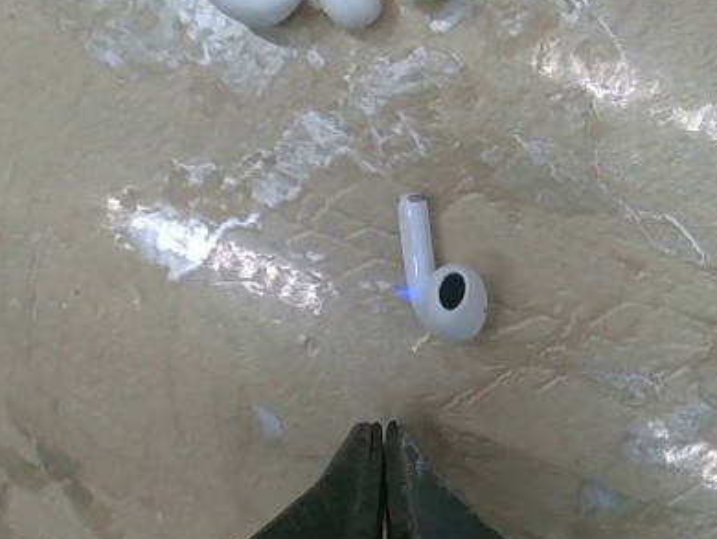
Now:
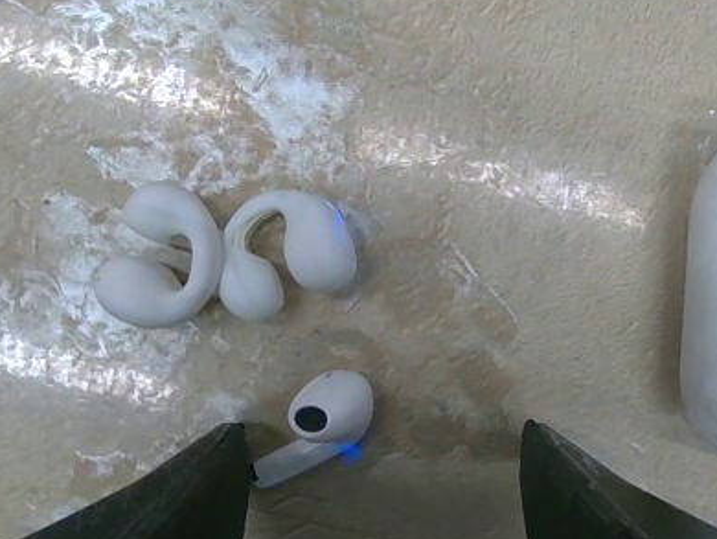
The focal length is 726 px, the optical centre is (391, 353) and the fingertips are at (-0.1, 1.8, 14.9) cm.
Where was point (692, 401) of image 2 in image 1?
out of view
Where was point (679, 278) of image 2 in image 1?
out of view
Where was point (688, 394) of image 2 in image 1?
out of view
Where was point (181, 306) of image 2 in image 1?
out of view
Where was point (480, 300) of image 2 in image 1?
[587, 32]
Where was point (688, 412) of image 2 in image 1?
out of view
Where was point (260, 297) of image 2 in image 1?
out of view
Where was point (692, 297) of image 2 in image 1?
out of view
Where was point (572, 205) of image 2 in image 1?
out of view
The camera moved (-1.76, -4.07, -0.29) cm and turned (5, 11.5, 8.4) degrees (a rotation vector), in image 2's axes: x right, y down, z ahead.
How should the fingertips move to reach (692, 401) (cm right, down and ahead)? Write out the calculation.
In image 1: out of view, so can't triangulate
Estimated depth ≈ 13.8 cm
Right of the camera = (x - centre x) * depth / focal length = (692 - 391) * 13.8 / 726 = 5.7 cm
Down from the camera = (y - centre y) * depth / focal length = (401 - 353) * 13.8 / 726 = 0.9 cm
From the fingertips = (right, down, depth) - fingertips = (5.7, 0.9, 13.8) - (-0.1, 1.8, 14.9) = (5.8, -0.9, -1.1) cm
If I closed now, would that point be between the fingertips? no
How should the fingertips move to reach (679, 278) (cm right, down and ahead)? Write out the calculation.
In image 1: out of view, so can't triangulate
Estimated depth ≈ 14.8 cm
Right of the camera = (x - centre x) * depth / focal length = (679 - 391) * 14.8 / 726 = 5.9 cm
Down from the camera = (y - centre y) * depth / focal length = (278 - 353) * 14.8 / 726 = -1.5 cm
From the fingertips = (right, down, depth) - fingertips = (5.9, -1.5, 14.8) - (-0.1, 1.8, 14.9) = (6.0, -3.3, -0.1) cm
If I closed now, would that point be between the fingertips? no
